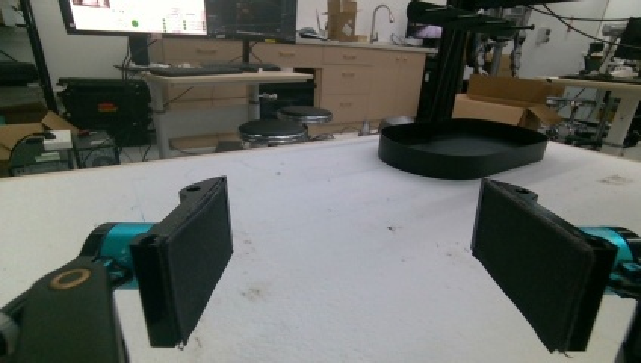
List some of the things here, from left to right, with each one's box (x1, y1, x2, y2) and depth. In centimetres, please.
- wooden desk: [0, 136, 641, 363]; 23.7 cm
- cardboard box: [0, 104, 77, 177]; 209.6 cm
- black storage case: [59, 77, 151, 147]; 226.4 cm
- wooden desk: [144, 71, 313, 159]; 167.4 cm
- black keyboard: [148, 65, 243, 77]; 137.4 cm
- black keyboard: [201, 62, 280, 73]; 173.5 cm
- round stool: [239, 119, 308, 148]; 143.7 cm
- wooden cabinet: [367, 50, 425, 121]; 290.7 cm
- black oval tray: [378, 119, 547, 180]; 51.7 cm
- cardboard box: [452, 74, 564, 130]; 177.7 cm

